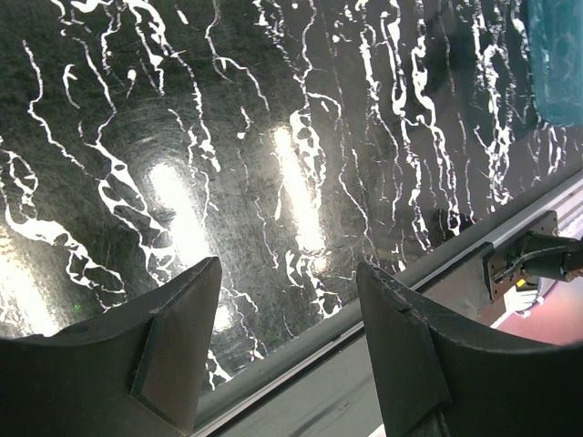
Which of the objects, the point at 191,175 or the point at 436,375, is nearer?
the point at 436,375

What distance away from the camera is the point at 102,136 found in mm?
242

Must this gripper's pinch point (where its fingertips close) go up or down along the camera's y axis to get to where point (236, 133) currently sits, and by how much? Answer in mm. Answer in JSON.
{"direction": "up", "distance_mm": 92}

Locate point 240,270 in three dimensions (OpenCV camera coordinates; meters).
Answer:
(-0.045, 0.042, 0.306)

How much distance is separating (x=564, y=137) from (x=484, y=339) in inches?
26.72

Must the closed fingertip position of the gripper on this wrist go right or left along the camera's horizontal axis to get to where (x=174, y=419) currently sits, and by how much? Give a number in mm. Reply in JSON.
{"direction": "left", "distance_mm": 29}

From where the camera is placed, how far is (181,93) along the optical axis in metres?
0.27

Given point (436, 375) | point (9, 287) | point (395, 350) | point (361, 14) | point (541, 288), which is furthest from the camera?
point (541, 288)

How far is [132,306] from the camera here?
9.0 centimetres

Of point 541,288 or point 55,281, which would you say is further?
point 541,288

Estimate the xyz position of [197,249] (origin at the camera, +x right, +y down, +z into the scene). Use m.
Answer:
(-0.077, 0.022, 0.285)

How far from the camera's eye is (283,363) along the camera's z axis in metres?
0.34

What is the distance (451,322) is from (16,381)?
0.261 ft

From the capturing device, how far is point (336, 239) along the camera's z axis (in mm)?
356

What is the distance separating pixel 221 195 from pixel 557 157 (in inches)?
22.70

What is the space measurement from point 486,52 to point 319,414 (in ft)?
1.58

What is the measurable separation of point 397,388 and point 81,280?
0.757 feet

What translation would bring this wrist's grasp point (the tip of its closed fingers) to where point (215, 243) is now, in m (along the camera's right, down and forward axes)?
(-0.062, -0.002, 0.142)

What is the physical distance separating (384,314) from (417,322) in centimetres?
2.5

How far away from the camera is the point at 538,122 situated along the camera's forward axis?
0.54 m

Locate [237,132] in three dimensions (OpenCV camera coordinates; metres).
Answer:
(-0.046, -0.074, 0.292)

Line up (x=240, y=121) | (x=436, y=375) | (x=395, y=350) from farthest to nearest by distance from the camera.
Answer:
(x=240, y=121) → (x=395, y=350) → (x=436, y=375)

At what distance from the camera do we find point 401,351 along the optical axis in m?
0.09

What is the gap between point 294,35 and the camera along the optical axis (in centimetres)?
31.0

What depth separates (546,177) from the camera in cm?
56.4

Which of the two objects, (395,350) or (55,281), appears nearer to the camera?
(395,350)

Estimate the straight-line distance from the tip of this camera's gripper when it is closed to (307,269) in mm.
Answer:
195
